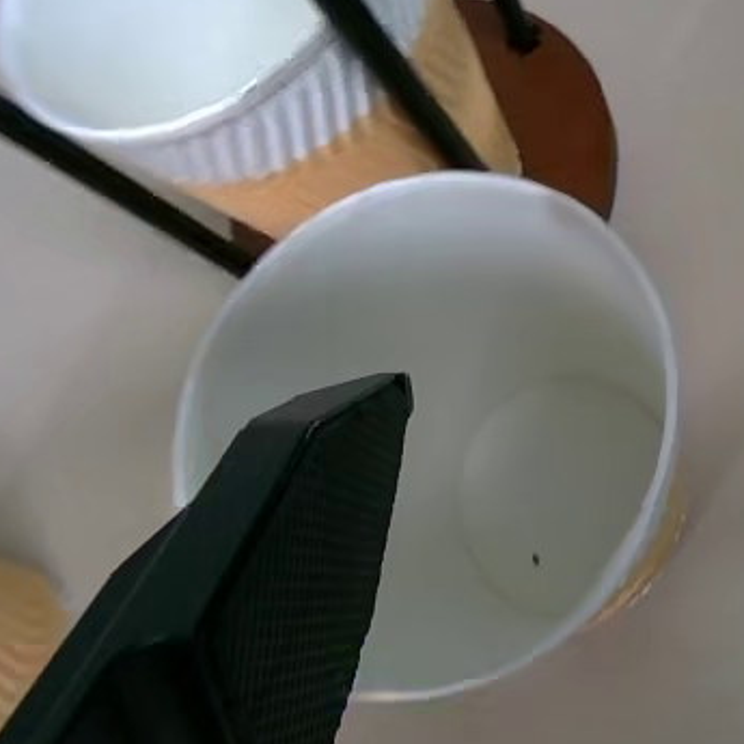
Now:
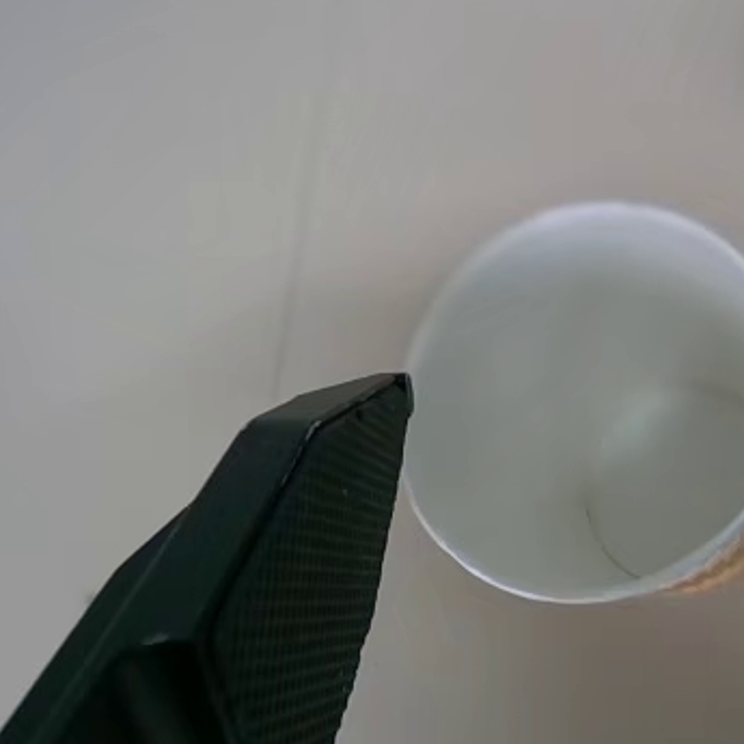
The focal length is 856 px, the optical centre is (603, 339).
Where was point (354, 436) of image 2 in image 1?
on the gripper
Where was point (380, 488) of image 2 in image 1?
on the gripper
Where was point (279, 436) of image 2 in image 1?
on the gripper
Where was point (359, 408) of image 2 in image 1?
on the gripper
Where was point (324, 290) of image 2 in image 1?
out of view
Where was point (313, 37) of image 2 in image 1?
out of view
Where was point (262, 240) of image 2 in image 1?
out of view
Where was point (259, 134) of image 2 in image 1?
out of view
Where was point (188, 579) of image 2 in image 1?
on the gripper
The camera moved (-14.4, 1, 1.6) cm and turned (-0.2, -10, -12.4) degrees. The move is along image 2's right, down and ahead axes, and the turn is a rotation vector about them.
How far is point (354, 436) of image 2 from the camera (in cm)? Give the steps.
Match in image 1: it moves with the camera, so can't triangulate
Depth ≈ 8.4 cm
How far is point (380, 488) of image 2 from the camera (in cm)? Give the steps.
Match in image 1: it moves with the camera, so can't triangulate
Depth ≈ 9.4 cm
